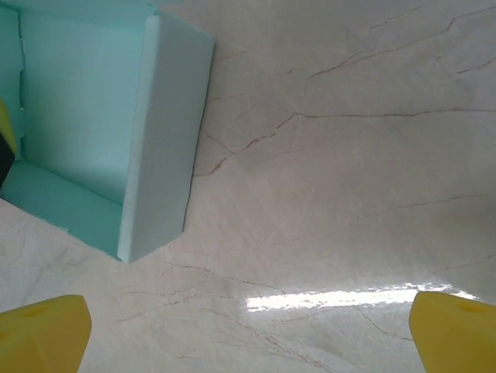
Q1. Swinging the camera to the left, is the box near (98, 75) lost from view later or earlier than the middle of the current shot?
A1. Later.

Q2. If one arm comes in from the left edge of the photo and another from the right, which arm is nearer to the bright glare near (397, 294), right or left?
A2. Right.

Q3. From the camera's view, which side of the gripper, left or right, is the same side the bright glare is on?
A3. Right.

Q4. Would someone who claims the box near (98, 75) lies left of the image centre be mistaken?
A4. No.

